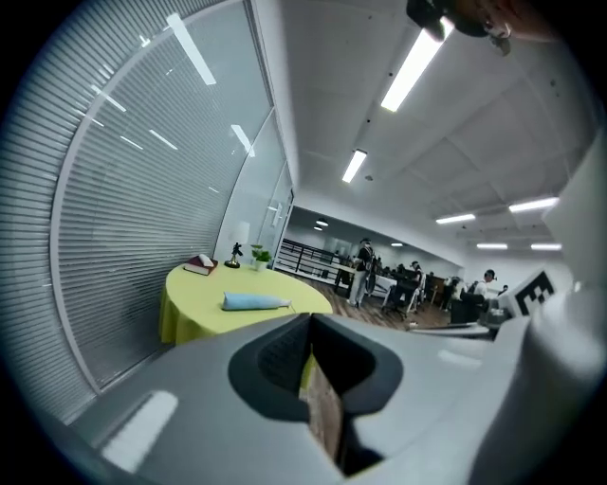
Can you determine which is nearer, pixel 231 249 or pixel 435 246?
pixel 231 249

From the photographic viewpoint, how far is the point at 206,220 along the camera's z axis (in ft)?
3.084

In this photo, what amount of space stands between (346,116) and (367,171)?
2036 mm

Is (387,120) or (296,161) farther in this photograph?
(296,161)

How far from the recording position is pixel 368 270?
299.5 cm

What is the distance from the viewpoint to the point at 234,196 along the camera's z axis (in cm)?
121.4

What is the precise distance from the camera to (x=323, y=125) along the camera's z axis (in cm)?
259.4

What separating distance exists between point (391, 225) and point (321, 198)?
8.338 feet

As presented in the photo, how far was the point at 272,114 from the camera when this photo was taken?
4.086 ft

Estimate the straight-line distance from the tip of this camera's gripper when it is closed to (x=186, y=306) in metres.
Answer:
0.593

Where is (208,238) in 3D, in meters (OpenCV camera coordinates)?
(-0.797, -0.035, 1.024)

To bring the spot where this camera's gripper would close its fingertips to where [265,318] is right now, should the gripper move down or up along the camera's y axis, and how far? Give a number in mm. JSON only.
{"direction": "down", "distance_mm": 270}

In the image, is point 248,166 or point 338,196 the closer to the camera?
point 248,166

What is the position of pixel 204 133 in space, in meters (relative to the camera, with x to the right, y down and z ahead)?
(-0.604, -0.649, 0.614)

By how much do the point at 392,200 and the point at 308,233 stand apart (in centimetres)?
310.8

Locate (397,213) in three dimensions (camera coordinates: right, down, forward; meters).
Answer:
(3.112, -0.993, 4.365)

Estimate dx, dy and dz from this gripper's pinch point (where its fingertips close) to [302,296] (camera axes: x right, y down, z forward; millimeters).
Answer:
(-39, 311, 825)

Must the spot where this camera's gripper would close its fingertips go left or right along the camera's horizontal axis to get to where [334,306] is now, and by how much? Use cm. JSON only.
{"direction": "right", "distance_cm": 56.3}

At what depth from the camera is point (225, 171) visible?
0.961m

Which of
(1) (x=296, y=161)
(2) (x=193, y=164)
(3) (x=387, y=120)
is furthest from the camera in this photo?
(1) (x=296, y=161)

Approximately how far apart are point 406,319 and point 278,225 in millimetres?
3908

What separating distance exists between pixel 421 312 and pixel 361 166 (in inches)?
191.94

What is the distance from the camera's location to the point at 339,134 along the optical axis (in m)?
2.758

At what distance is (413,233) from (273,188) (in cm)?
484.7

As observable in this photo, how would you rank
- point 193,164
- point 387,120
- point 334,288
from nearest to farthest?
point 193,164 < point 387,120 < point 334,288

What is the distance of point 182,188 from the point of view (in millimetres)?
640

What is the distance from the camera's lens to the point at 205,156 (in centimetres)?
70.9
